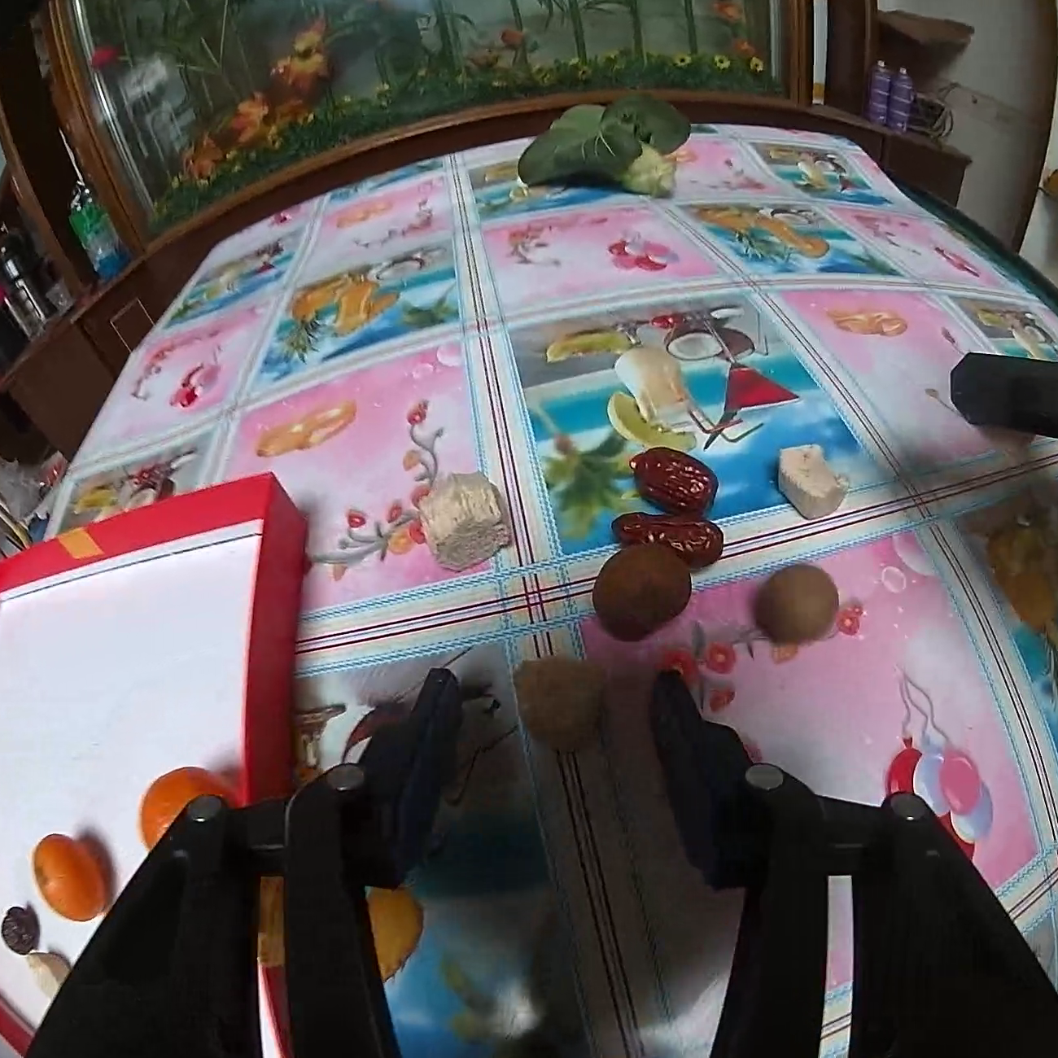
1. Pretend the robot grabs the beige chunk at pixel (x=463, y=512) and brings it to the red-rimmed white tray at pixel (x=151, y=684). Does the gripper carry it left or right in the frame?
left
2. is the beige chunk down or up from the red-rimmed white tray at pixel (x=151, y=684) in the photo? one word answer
up
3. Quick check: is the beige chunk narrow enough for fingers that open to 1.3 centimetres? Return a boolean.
false
